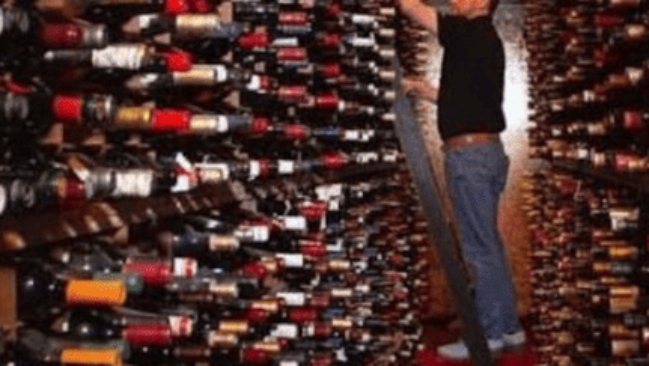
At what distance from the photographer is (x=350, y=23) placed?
5.38 meters

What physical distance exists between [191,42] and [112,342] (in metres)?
1.22

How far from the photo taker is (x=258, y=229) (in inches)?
140

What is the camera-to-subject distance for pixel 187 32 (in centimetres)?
273

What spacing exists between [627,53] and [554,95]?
2741 millimetres

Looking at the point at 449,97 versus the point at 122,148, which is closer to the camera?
the point at 122,148

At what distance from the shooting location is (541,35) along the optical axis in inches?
271

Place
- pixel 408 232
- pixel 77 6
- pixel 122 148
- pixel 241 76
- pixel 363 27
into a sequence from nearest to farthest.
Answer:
pixel 77 6, pixel 122 148, pixel 241 76, pixel 363 27, pixel 408 232

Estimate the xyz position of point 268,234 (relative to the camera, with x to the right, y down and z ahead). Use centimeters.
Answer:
(-14, 13, 375)

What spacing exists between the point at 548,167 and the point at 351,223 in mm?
1669

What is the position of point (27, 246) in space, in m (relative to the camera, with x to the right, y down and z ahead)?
(-0.39, 0.08, 2.01)

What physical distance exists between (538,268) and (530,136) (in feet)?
4.63

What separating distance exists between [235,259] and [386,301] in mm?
2206

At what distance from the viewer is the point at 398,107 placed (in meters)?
5.81

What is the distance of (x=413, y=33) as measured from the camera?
786cm

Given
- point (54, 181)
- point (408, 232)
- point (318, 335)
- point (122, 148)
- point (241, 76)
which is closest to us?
point (54, 181)

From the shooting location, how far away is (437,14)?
20.2 feet

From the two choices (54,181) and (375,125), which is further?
(375,125)

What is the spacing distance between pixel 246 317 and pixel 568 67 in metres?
2.32

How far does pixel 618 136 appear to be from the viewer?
3.86 meters

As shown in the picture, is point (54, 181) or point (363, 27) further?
point (363, 27)

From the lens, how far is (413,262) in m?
7.34

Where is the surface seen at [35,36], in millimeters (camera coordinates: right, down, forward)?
(-384, -195, 1997)
